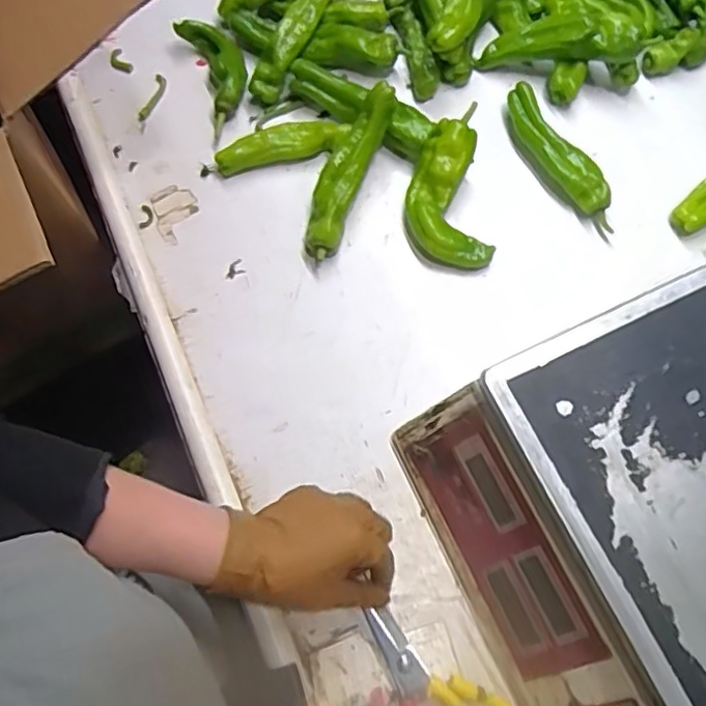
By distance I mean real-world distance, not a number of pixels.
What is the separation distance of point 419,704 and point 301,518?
0.557 ft

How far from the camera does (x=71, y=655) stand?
0.259 metres

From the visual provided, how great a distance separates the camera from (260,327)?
604mm

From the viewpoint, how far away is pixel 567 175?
0.616 metres

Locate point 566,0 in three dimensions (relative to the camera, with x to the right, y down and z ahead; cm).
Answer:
(23.1, -38.1, 66.5)

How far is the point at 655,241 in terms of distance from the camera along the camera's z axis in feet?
2.043

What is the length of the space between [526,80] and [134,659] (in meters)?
0.626

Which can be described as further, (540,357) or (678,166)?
(678,166)

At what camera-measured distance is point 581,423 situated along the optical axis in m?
0.466

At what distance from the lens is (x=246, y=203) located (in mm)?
640

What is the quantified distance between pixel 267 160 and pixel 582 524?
0.432 m

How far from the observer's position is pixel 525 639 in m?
0.498

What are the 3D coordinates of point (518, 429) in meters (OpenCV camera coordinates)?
(0.118, 0.053, 0.471)

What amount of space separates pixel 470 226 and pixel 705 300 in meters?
0.222

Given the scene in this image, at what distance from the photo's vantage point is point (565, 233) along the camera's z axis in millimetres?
631

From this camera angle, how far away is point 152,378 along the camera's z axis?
3.622ft

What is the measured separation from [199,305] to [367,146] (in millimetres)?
218

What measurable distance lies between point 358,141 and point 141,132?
236 millimetres

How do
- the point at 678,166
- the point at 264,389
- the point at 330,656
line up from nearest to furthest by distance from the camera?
the point at 330,656 < the point at 264,389 < the point at 678,166

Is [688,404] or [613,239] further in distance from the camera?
[613,239]

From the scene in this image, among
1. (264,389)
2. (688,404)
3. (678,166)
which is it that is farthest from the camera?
(678,166)

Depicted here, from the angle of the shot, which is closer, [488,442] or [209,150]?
[488,442]

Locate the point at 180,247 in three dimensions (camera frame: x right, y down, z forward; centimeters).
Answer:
(-16.7, -10.4, 62.5)
